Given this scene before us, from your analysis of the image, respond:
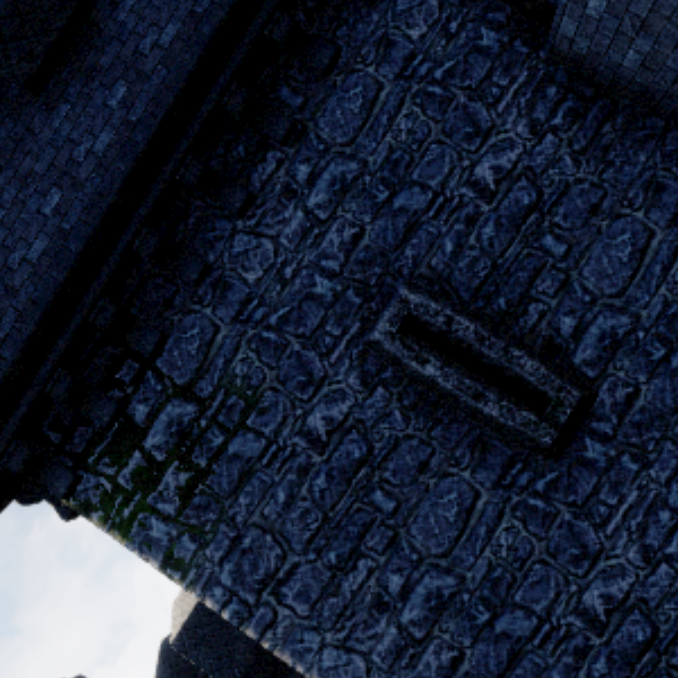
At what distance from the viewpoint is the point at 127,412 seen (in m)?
8.81

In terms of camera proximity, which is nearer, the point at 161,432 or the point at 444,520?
the point at 444,520

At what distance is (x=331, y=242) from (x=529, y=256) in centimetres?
231

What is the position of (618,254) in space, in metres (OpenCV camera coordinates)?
(3.14, -0.96, 8.12)

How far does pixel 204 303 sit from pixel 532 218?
3.99 m

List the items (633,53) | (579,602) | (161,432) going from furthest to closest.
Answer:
(161,432)
(579,602)
(633,53)

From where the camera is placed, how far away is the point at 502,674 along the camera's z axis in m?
8.00

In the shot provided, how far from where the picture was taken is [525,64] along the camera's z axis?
27.6ft

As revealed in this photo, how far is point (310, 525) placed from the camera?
27.6ft

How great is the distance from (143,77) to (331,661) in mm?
7131

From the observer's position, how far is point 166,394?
8.75 meters

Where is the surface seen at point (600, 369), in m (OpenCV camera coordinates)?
(2.91, 0.33, 8.06)

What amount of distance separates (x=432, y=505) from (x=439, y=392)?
4.21 ft

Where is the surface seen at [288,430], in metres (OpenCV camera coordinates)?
(-0.59, 1.07, 8.51)

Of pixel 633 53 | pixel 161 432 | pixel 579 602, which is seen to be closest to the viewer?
pixel 633 53

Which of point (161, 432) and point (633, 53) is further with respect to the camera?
point (161, 432)

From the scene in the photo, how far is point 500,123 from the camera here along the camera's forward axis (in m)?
8.39

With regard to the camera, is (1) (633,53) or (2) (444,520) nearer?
(1) (633,53)

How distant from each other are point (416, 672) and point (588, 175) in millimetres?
5927

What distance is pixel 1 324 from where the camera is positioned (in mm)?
8588

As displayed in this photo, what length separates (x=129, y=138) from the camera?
852 centimetres

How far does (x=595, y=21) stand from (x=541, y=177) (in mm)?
1743

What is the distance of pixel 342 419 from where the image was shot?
27.7 ft
